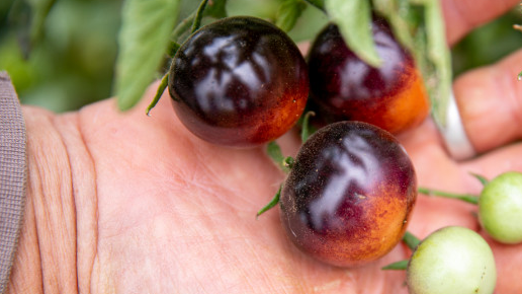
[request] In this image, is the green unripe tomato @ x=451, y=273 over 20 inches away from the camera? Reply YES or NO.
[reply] NO
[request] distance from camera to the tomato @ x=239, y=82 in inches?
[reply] 9.1 inches
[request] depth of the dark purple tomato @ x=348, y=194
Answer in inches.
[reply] 9.2 inches
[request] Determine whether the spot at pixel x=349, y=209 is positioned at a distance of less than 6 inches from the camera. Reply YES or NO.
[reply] NO
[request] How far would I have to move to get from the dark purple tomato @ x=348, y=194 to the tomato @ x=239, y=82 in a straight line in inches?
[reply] 1.5 inches
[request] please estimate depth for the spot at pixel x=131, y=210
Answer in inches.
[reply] 9.6 inches
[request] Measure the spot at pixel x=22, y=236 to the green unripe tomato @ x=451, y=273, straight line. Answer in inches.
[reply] 4.5 inches
